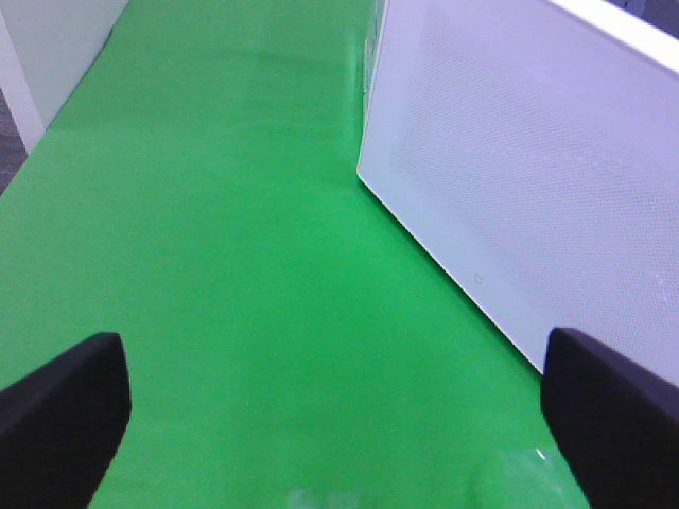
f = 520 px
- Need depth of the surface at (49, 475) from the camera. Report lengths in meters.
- 0.090 meters
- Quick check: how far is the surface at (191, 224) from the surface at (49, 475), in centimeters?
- 42.2 centimeters
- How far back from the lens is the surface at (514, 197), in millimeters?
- 379 millimeters
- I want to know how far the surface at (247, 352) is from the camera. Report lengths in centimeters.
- 41.7 centimeters
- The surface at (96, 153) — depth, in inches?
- 21.8 inches
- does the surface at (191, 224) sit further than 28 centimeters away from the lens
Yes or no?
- yes
